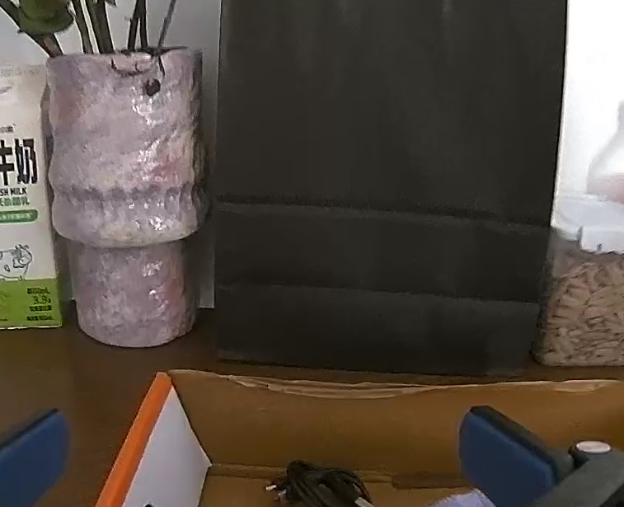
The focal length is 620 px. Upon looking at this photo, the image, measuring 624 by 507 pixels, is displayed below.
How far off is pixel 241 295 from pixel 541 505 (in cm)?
40.9

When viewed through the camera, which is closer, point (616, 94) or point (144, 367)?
point (144, 367)

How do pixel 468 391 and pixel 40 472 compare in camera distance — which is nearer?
pixel 40 472

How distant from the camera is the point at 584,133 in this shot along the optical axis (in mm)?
535

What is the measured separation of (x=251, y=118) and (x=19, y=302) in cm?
27.0

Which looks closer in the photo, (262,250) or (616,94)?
(262,250)

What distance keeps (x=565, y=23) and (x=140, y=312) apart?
39.8 cm

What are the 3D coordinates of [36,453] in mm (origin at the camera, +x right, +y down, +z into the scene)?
(-59, 43, 118)

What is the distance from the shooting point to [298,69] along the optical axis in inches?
16.96

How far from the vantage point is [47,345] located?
0.49 m

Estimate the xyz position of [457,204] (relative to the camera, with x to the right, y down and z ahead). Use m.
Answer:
(0.108, -0.036, 0.447)

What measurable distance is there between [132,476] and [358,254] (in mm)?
260

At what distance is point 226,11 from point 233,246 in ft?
0.58

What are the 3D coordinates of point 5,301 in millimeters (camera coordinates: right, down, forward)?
(-275, 43, 505)

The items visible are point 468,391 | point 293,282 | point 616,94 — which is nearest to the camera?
point 468,391

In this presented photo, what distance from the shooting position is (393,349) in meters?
0.48

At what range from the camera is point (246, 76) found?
1.414ft

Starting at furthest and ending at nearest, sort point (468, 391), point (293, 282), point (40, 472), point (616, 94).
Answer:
1. point (616, 94)
2. point (293, 282)
3. point (468, 391)
4. point (40, 472)

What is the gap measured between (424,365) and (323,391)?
0.562ft

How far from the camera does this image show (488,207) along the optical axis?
44.3cm

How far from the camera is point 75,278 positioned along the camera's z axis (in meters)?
0.51

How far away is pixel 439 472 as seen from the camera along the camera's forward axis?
35.2 cm

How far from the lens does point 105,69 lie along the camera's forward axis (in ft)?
1.35
